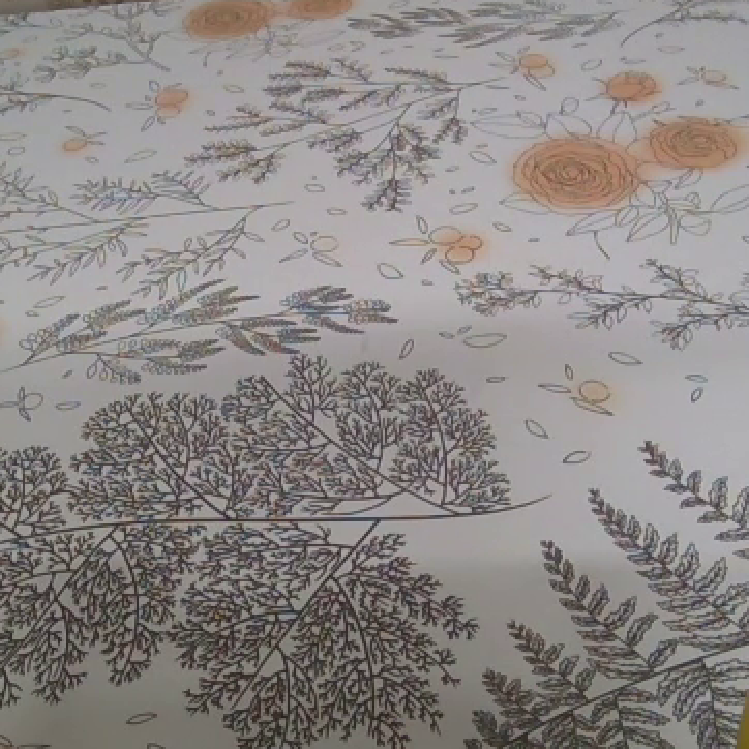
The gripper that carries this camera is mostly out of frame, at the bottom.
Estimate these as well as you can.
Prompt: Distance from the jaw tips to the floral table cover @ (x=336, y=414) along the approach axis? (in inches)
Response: 4.6

